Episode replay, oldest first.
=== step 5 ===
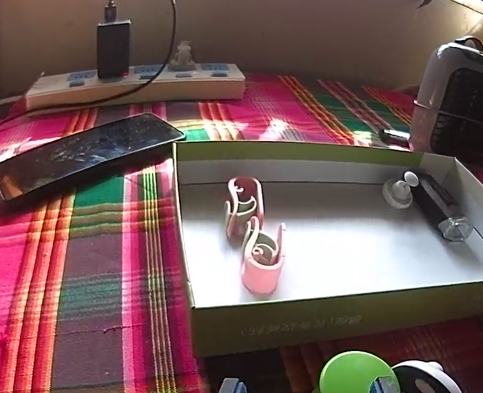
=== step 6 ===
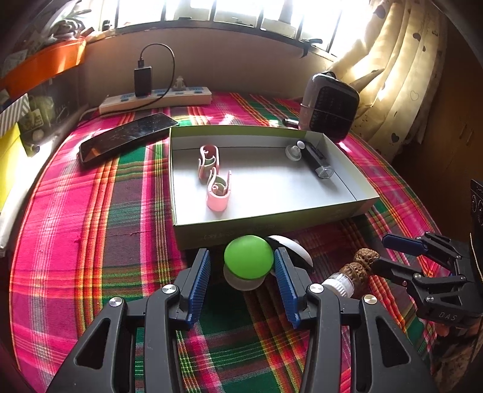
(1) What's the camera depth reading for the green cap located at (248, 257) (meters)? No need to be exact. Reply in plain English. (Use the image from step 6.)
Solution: Close to 0.11m.
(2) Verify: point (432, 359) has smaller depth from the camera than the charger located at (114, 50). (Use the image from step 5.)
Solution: Yes
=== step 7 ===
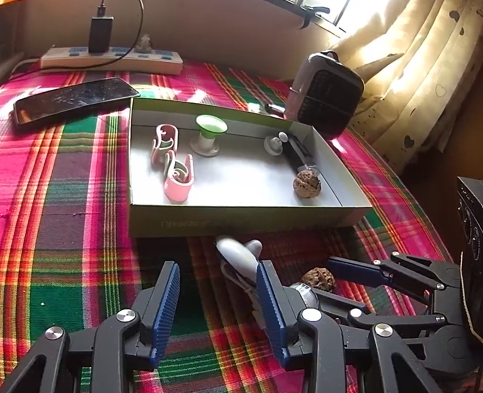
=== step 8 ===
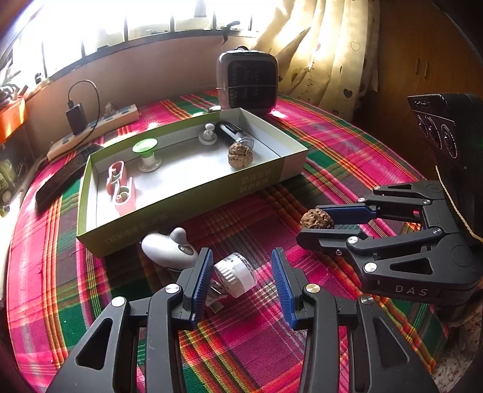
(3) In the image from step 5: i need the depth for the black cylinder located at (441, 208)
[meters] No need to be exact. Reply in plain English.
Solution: Its depth is about 0.26m.
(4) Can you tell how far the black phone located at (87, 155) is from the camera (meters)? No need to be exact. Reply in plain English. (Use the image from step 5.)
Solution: About 0.29m from the camera.
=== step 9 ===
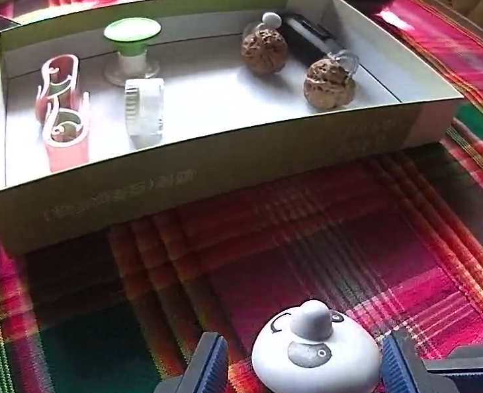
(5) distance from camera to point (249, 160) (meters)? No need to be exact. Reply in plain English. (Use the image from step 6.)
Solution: Point (249, 160) sits about 0.24m away.
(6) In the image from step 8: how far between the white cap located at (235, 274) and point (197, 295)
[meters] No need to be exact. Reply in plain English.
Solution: It comes to 0.04m.
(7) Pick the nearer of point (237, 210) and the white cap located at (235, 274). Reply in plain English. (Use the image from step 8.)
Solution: That's the white cap located at (235, 274).
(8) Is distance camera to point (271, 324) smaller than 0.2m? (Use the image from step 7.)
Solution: Yes
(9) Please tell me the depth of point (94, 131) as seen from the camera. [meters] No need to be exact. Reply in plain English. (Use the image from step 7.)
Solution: The depth is 0.22m.
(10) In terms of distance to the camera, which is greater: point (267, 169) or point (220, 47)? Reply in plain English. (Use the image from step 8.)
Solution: Point (220, 47), by depth.
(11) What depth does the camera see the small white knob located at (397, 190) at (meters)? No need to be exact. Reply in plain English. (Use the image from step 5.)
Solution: The camera is 0.28m from the small white knob located at (397, 190).
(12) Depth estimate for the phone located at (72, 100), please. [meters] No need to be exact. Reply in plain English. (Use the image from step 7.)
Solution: 0.23m or so.
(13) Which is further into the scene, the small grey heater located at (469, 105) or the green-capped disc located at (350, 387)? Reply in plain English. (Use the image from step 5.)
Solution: The small grey heater is the more distant one.
